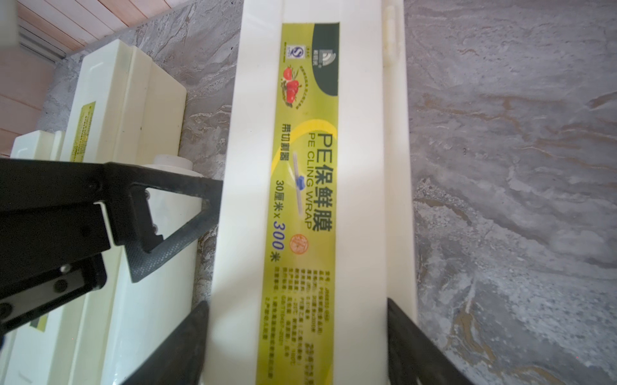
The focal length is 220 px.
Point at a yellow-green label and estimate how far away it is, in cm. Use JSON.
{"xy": [296, 325], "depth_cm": 8.6}
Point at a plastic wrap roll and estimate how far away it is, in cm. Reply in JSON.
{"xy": [151, 302], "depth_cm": 19.3}
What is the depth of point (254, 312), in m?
0.09
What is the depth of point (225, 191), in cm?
9.6
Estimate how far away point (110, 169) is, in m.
0.12
